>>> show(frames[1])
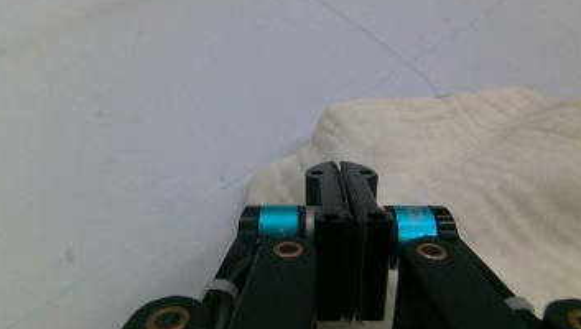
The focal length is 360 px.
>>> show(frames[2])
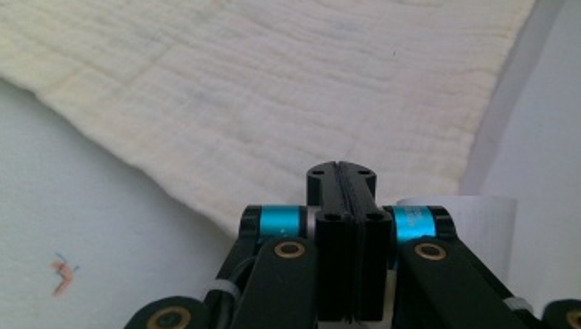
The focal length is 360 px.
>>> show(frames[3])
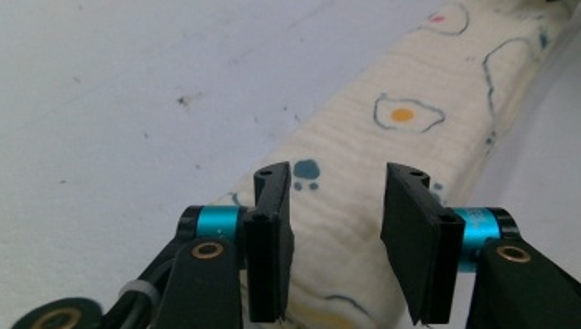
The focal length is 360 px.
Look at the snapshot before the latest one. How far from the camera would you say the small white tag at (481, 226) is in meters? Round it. About 0.11 m
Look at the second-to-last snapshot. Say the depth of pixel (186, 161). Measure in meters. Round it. About 0.16 m
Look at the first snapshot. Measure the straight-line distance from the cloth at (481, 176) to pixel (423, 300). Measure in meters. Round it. About 0.08 m
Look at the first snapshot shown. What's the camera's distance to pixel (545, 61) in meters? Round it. About 0.22 m
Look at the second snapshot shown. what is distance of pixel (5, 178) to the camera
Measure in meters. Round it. About 0.16 m
